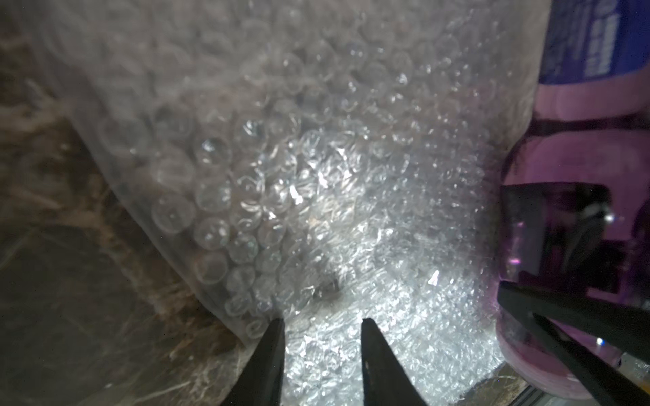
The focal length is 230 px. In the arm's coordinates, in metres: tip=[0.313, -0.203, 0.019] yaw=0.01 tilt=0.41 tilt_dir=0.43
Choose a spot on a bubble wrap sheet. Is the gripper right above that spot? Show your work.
Bubble wrap sheet: pixel (299, 136)
Spot straight below the gripper: (315, 316)
Error right in the image ≈ -0.005 m
Error up in the image ≈ 0.073 m
Image right, in the arm's axes = (cos(yaw), sin(yaw)) = (cos(0.01), sin(0.01)) = (1.000, 0.010)
Image up, in the arm's axes = (-sin(yaw), cos(yaw)) = (-0.010, 1.000)
Move = error right * image right + error up * image up = -0.005 * (1.000, 0.010) + 0.073 * (-0.010, 1.000) = (-0.006, 0.073) m
New position = tip + move = (0.313, -0.203) + (-0.006, 0.073) = (0.307, -0.130) m
Distance to move = sqrt((-0.006)^2 + 0.073^2) = 0.073 m
Lined up (within 0.02 m)? 0.073 >= 0.02, so no
